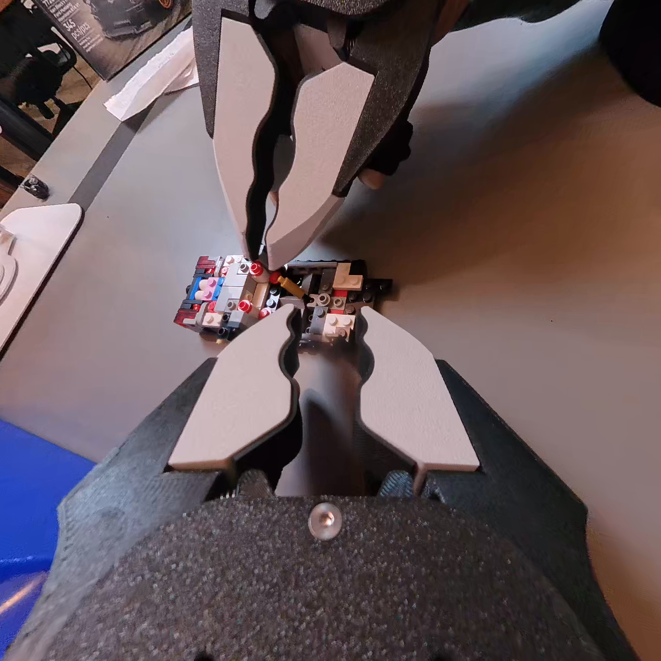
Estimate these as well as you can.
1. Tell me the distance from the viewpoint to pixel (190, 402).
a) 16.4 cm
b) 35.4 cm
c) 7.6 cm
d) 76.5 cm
c
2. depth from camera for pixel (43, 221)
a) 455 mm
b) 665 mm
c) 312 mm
c
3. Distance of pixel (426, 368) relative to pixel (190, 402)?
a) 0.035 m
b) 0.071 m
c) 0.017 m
b
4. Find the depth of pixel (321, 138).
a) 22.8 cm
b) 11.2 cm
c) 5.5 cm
b
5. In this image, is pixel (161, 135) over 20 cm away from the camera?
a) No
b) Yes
b
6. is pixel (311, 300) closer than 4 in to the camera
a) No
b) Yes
a
